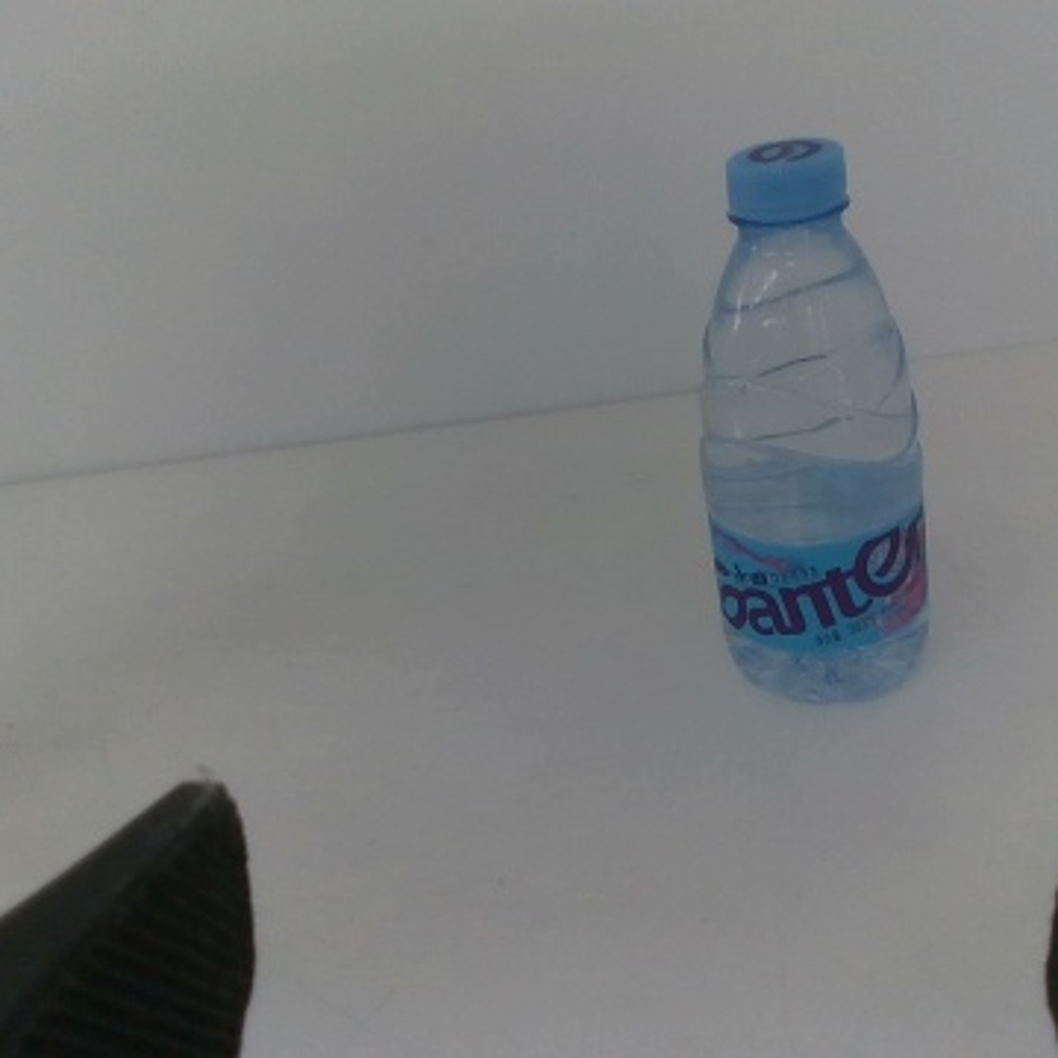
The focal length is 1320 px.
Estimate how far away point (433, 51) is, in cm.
56.0
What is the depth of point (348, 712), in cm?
44.8
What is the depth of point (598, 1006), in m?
0.323
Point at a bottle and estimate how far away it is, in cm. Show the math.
Position in the image: (806, 398)
Edge pixels: (784, 143), (831, 700)
Span in pixels = √((831 - 784)² + (700 - 143)²) = 559 px
Actual span ≈ 16.4 cm
Depth = focal length · actual span / span in pixels = 1320 · 16.4 / 559 = 38.7 cm
